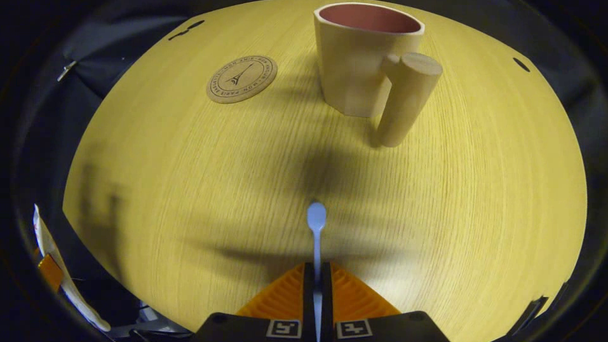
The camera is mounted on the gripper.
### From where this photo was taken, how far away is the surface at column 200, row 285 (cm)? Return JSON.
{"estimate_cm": 14.2}

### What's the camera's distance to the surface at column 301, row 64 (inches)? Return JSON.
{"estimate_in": 8.4}

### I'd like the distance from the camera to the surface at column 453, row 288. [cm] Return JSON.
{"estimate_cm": 11.0}

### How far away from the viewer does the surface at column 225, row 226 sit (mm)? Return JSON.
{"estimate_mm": 159}

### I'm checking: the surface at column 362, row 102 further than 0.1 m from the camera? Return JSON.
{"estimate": true}

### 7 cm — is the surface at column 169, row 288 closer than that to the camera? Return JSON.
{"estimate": false}

